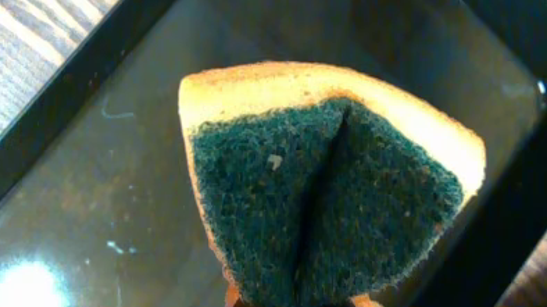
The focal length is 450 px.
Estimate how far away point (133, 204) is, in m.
0.186
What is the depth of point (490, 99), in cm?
22.5
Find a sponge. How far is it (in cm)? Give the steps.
Location: (336, 168)
Edges: (180, 113), (426, 253)
Apparent size = √((426 − 180)² + (253 − 113)²) = 283 px
True size ≈ 4.6 cm
Depth = focal length × true size ÷ apparent size = 450 × 4.6 ÷ 283 = 7.3 cm
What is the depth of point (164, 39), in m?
0.185
